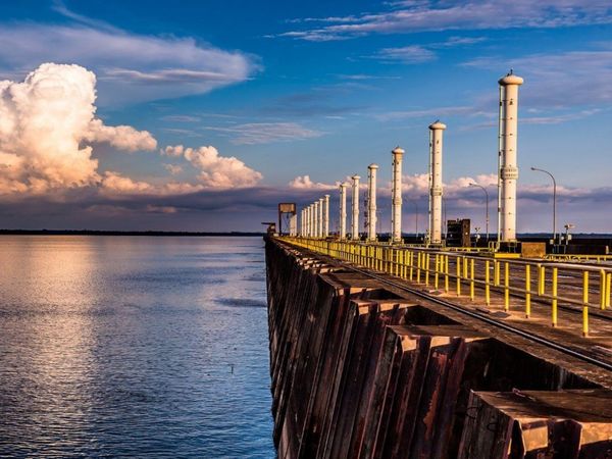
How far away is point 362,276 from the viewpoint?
23.2 m

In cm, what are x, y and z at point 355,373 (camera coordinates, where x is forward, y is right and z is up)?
(1165, 79, -230)

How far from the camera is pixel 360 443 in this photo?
10.0m

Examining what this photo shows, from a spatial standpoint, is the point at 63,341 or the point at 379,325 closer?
the point at 379,325

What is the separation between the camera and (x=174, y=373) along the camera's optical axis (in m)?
36.9

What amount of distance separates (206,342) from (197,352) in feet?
12.7

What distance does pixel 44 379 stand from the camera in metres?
35.2

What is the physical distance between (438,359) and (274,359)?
28.2m

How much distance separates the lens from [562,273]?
126ft

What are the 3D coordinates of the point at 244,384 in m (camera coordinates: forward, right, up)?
(35.16, -2.97, -7.44)

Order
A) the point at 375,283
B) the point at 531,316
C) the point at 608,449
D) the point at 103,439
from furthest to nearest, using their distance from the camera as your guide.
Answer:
the point at 103,439 → the point at 375,283 → the point at 531,316 → the point at 608,449

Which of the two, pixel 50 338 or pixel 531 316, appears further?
pixel 50 338

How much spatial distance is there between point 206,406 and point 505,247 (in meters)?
25.0

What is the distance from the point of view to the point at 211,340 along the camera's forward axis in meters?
48.0

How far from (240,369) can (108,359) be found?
817 cm

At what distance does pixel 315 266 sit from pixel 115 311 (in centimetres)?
4053

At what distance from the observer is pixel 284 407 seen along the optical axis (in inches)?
952

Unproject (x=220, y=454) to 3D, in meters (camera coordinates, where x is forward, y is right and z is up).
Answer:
(24.81, -2.89, -7.64)

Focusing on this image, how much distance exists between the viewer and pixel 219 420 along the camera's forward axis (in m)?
28.8

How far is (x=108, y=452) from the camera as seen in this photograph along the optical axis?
81.4ft

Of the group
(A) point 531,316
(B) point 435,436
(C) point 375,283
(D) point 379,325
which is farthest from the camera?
(C) point 375,283

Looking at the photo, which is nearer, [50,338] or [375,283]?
[375,283]

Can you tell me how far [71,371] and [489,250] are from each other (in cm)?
3136
